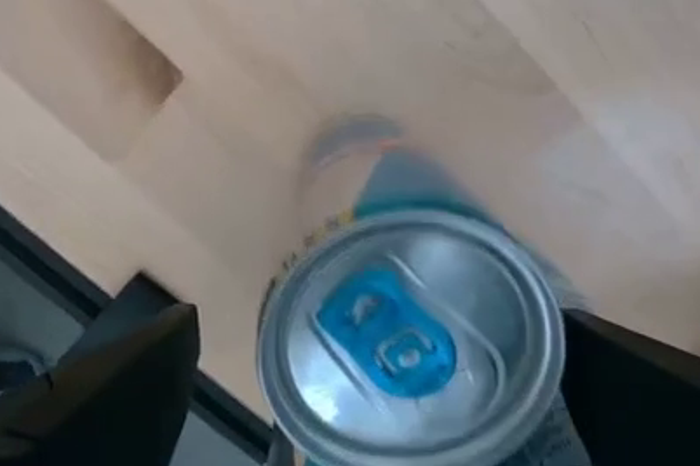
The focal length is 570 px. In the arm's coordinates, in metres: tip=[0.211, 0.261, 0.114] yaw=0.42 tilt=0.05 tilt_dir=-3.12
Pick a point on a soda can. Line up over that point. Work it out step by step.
Soda can: at (410, 366)
Spot straight below the gripper: (378, 322)
Offset right in the picture ~ 0.005 m
Offset up in the picture ~ 0.001 m
Picture right, in the arm's axes = (cos(yaw), sin(yaw)) = (cos(0.42), sin(0.42)) = (0.913, 0.408)
Picture up, in the arm's axes = (-sin(yaw), cos(yaw)) = (-0.408, 0.913)
Move = offset right * picture right + offset up * picture up = 0.005 * (0.913, 0.408) + 0.001 * (-0.408, 0.913) = (0.004, 0.003) m
Goal = tip + move = (0.211, 0.261) + (0.004, 0.003) = (0.215, 0.264) m
Distance to move = sqrt(0.004**2 + 0.003**2) = 0.005 m
Lined up already (within 0.02 m)? 0.005 < 0.02, so yes
